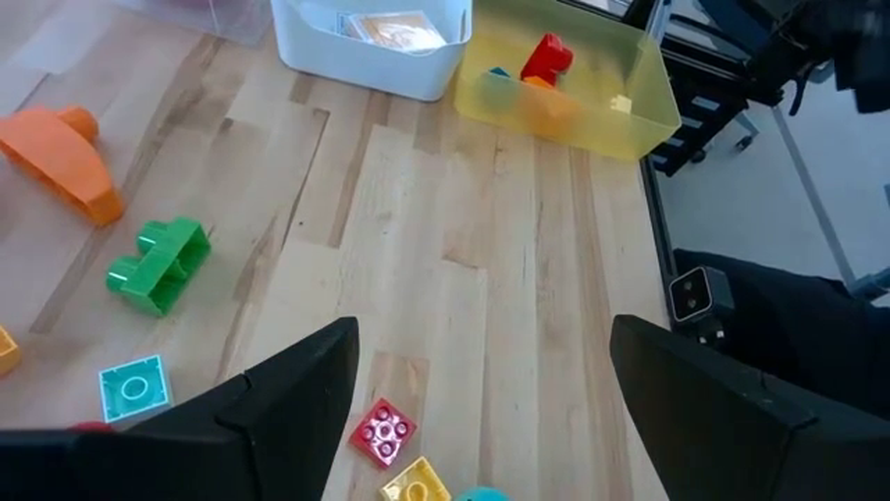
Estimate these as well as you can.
- In the picture, if the small blue square plastic block at (x=134, y=387) slid a little to the left, would the sideways gap between the small blue square plastic block at (x=134, y=387) and the red block at (x=384, y=430) widen?
1: no 2: yes
- 2
- If sunlight bounced off a mirror at the small blue square plastic block at (x=134, y=387) and landed on the red block at (x=384, y=430), which way in the frame would the reflected light travel, right or left?
1: right 2: left
- 1
